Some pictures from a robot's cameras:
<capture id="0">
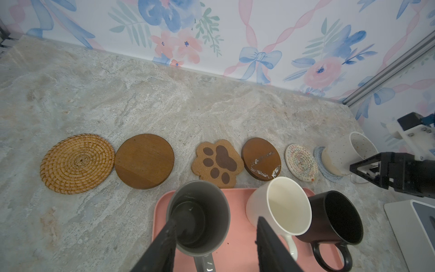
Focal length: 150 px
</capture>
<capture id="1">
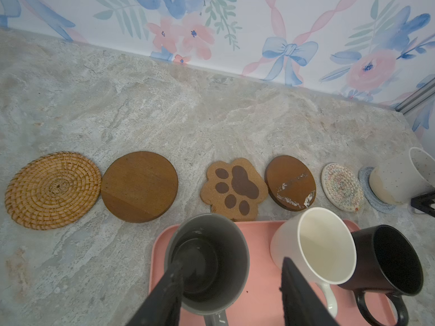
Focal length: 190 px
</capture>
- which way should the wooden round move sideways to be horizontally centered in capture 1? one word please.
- Right
